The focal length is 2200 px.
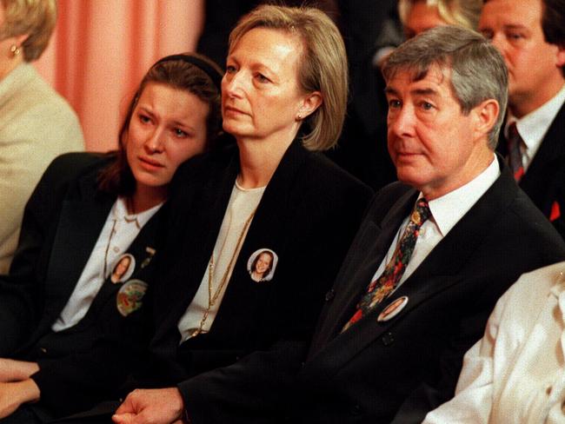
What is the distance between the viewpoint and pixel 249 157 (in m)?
5.63

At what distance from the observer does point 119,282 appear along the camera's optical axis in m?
6.01

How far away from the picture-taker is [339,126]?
575 cm

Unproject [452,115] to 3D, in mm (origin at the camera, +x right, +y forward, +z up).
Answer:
(363, 4703, 205)

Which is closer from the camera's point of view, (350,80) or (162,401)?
(162,401)

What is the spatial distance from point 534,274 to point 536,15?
7.85 ft

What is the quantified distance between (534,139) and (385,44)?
6.20ft

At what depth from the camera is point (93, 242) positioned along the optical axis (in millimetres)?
6211

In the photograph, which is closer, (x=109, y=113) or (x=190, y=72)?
(x=190, y=72)

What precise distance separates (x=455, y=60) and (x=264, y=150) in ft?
3.44

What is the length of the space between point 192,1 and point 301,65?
316 centimetres

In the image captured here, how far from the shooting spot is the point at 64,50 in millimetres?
8898

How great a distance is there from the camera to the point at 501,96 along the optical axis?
4.76 metres

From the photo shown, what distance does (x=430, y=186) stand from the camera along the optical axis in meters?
4.81

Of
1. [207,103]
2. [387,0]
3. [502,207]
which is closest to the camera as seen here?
[502,207]

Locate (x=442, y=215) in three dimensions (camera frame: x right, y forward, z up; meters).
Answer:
(0.35, 4.76, -0.01)

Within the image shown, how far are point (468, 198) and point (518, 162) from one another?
1681mm

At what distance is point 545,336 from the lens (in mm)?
4102

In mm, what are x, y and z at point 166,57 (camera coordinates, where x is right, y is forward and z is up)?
(-329, 6242, 438)

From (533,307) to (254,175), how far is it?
1.60 meters

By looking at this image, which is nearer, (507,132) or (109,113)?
(507,132)

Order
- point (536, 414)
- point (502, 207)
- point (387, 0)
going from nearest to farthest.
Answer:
point (536, 414), point (502, 207), point (387, 0)

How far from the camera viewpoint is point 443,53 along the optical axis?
4.67m
